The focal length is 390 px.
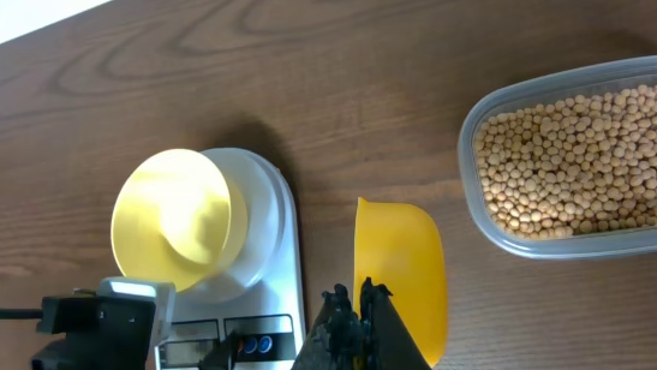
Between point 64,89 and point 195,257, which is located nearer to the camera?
point 195,257

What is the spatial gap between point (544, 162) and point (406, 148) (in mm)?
122

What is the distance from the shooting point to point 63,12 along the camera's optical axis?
1.800 feet

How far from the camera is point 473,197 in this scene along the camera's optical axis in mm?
257

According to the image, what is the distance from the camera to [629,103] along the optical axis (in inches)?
9.97

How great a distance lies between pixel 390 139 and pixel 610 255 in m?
0.193

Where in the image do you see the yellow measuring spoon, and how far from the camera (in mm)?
(404, 269), 116 mm

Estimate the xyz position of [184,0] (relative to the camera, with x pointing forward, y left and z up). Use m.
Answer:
(0.487, 0.178, 0.228)

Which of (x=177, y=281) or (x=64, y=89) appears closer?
(x=177, y=281)

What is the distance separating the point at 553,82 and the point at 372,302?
0.240 metres

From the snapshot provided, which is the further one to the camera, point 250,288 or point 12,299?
point 12,299

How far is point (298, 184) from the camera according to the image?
381 mm

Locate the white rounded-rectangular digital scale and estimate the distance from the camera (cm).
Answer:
[270,288], 34.4 cm

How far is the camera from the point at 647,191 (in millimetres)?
240

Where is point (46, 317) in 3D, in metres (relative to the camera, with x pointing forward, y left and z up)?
(0.230, 0.162, -0.076)

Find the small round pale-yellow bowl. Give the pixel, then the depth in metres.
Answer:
(177, 215), 0.369 metres

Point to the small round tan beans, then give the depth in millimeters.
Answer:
(590,161), 251 millimeters

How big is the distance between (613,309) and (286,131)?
315mm

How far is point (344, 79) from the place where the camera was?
15.29 inches

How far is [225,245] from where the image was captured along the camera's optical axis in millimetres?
299

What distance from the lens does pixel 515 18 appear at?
34.3 cm

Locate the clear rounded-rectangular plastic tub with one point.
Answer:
(590, 249)
